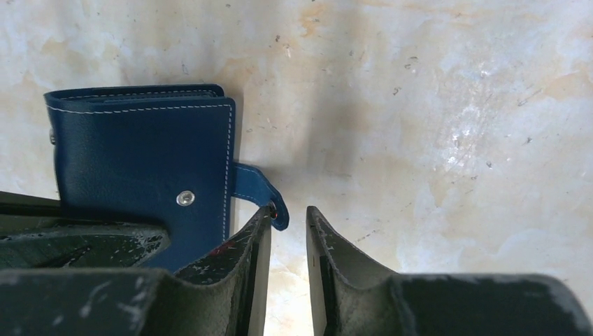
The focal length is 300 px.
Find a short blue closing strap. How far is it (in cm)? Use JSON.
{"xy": [256, 190], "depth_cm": 16.6}
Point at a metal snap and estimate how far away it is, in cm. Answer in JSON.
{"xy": [186, 197], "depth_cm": 15.5}
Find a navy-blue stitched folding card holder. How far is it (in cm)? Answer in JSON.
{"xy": [147, 167], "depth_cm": 13.5}
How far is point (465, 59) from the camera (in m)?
0.13
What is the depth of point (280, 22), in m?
0.14
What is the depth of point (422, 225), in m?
0.16
